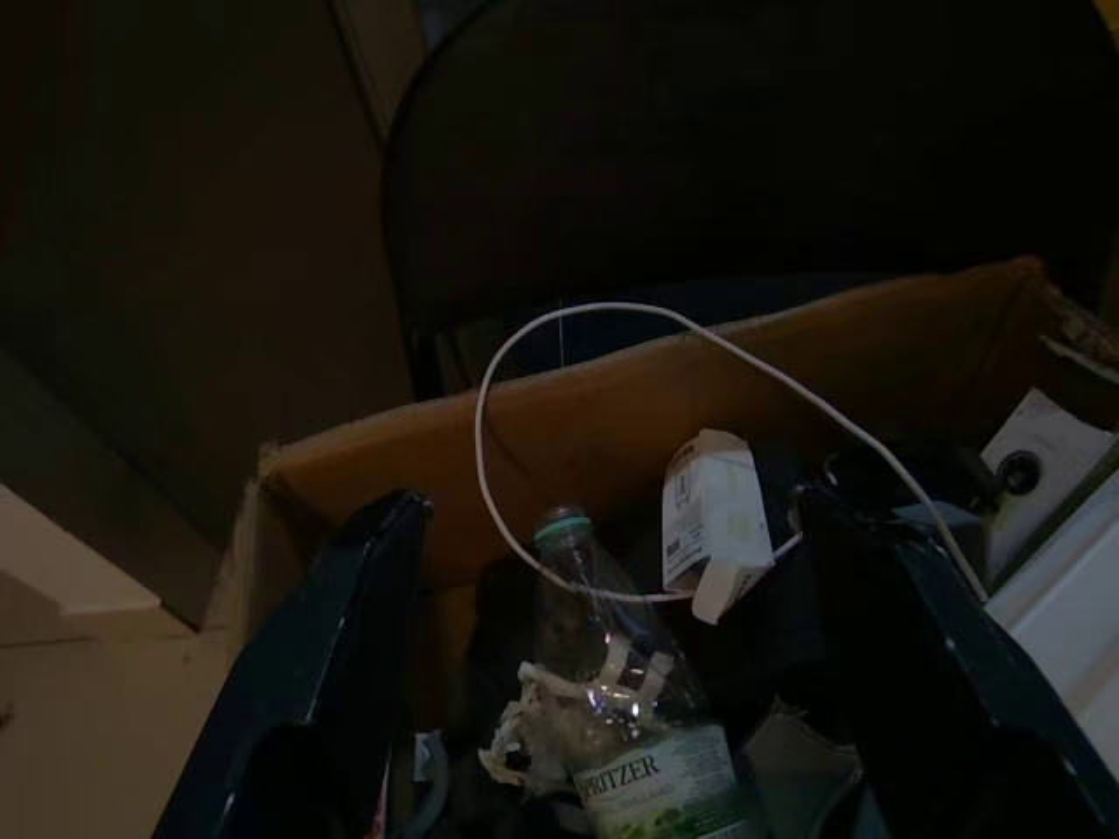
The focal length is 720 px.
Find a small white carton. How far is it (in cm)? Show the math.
Pixel: (712, 516)
Edge pixels: (661, 526), (766, 526)
Apparent span = 766 - 661 = 105 px
Physical span ≈ 5.6 cm
Depth = focal length · physical span / apparent span = 720 · 5.6 / 105 = 38.4 cm
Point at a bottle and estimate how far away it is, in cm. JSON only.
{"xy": [630, 733], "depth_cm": 32.2}
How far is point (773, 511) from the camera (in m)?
0.37
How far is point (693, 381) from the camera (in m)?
0.41
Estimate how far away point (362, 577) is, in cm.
8.0
